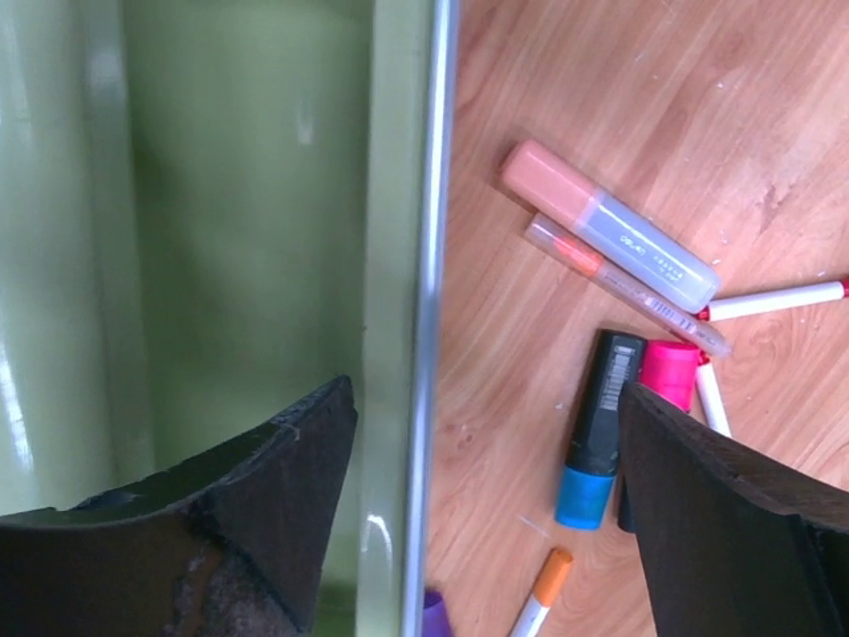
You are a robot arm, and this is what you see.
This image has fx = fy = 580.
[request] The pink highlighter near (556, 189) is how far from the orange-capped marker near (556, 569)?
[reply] Around 8.0 in.
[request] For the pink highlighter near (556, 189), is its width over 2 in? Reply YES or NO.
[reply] NO
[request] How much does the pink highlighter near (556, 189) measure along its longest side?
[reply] close to 4.6 in
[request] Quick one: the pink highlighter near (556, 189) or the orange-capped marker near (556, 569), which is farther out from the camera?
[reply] The orange-capped marker, it's more distant.
